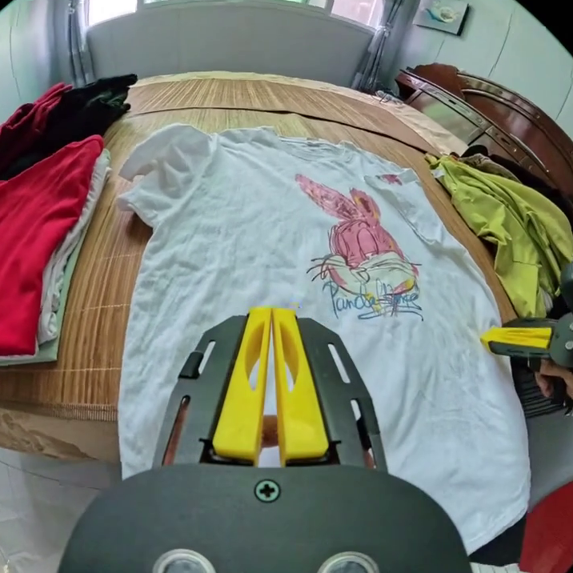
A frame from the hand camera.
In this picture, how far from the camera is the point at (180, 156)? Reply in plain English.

The point at (180, 156) lies at roughly 340 mm from the camera.

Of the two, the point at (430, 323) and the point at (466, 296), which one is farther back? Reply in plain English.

Seen from the camera, of the point at (430, 323) and the point at (466, 296) the further one is the point at (466, 296).

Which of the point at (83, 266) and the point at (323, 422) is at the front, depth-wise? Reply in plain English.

Out of the point at (83, 266) and the point at (323, 422), closest to the camera is the point at (323, 422).

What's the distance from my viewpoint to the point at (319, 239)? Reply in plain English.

The point at (319, 239) lies at roughly 351 mm from the camera.

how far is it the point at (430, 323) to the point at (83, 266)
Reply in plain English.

Measured point to point, the point at (430, 323) and the point at (83, 266) are 522 mm apart.

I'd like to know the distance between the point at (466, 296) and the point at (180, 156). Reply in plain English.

Taking depth into account, the point at (466, 296) and the point at (180, 156) are 586 mm apart.

